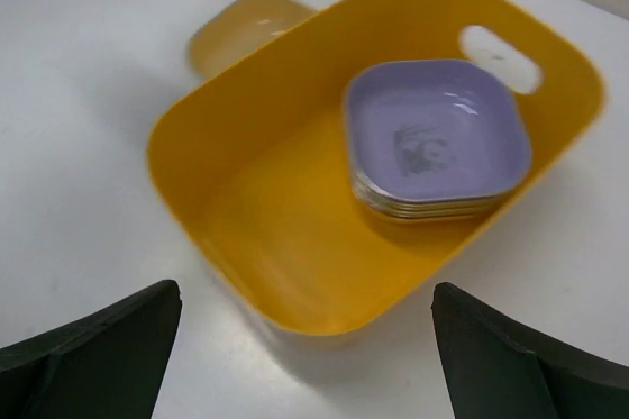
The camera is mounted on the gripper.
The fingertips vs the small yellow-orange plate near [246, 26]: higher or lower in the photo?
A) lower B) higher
A

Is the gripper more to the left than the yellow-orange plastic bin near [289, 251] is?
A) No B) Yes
A

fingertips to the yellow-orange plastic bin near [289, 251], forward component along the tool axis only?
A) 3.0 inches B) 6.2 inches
B

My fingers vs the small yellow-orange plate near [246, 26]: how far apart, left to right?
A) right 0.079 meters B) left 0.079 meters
B

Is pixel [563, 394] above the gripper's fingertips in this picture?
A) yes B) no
B

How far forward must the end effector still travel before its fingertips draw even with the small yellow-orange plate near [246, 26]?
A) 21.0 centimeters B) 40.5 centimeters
B

